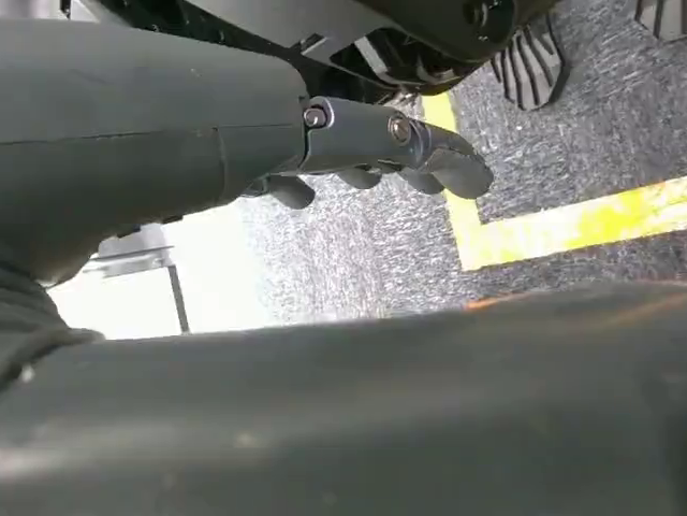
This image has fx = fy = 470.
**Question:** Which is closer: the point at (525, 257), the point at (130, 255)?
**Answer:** The point at (525, 257)

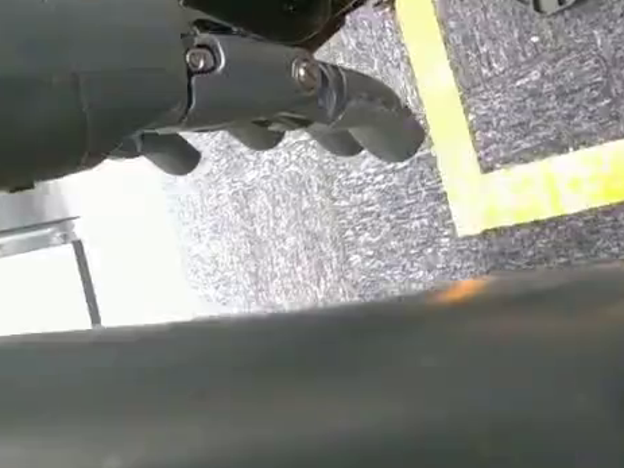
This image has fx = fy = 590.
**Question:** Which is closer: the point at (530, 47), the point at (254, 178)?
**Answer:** The point at (530, 47)

